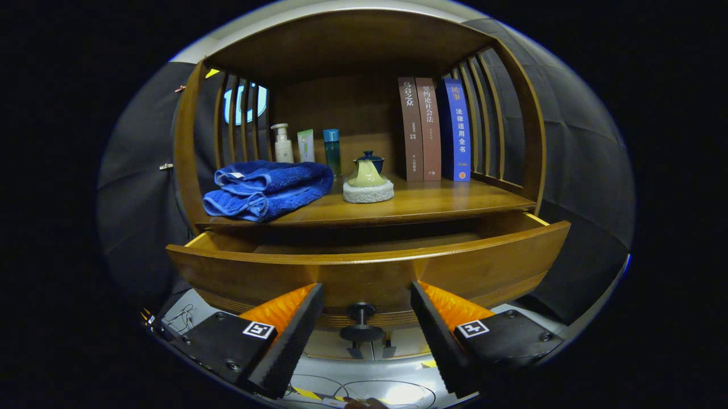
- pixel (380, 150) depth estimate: 50 cm
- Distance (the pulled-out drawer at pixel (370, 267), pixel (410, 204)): 13 cm
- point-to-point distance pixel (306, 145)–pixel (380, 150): 21 cm
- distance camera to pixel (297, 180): 25 cm
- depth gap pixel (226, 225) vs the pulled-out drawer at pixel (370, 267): 7 cm
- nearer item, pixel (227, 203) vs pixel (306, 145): pixel (227, 203)
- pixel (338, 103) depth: 44 cm
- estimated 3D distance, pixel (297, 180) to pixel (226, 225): 13 cm
